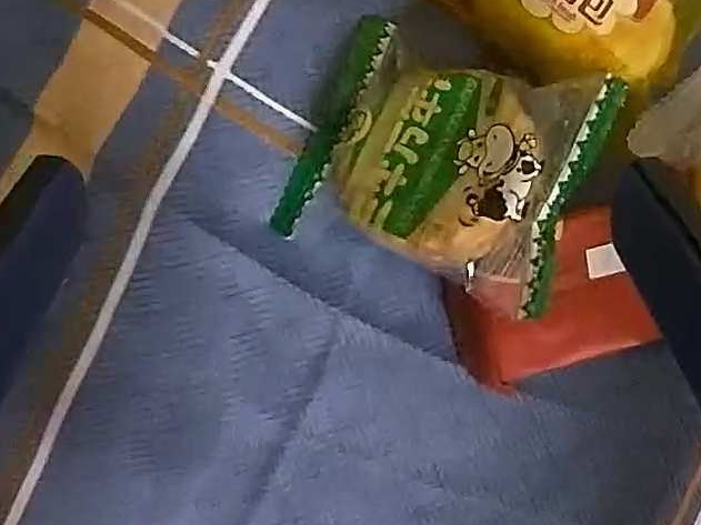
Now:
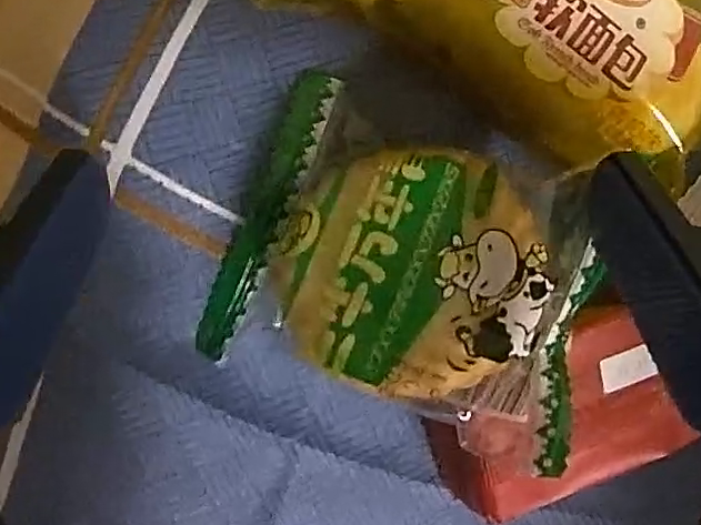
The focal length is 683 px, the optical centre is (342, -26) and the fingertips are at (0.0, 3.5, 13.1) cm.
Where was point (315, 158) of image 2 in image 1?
[373, 80]
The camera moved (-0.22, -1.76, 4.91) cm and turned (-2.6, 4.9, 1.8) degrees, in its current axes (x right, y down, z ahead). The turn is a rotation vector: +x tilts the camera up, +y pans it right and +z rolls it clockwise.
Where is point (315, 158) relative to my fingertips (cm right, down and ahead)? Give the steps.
In image 1: (373, 80)
Lens distortion: small
With the camera's turn undone = (373, 80) rotated by (2.6, -4.9, -1.8) degrees = (317, 48)
Parallax in y = 48 - 158 = -110 px
Pixels from centre = 48 - (-26) = 74 px
Depth = (focal length * move down - pixels from centre * move ahead) / parallax = (683 * (-1.76) - 74 * 4.91) / (-110) = (-1202.08 - 363.34) / (-110) = -1565.42 / (-110) = 14.2 cm
Right of the camera = (x - centre x) * depth / focal length = (315 - 342) * 14.2 / 683 = -0.6 cm
Down from the camera = (y - centre y) * depth / focal length = (158 - (-26)) * 14.2 / 683 = 3.8 cm
From the fingertips = (right, down, depth) - fingertips = (-0.6, 3.8, 14.2) - (0.0, 3.5, 13.1) = (-0.6, 0.3, 1.1) cm
Would closing now pinch that exact spot? maybe
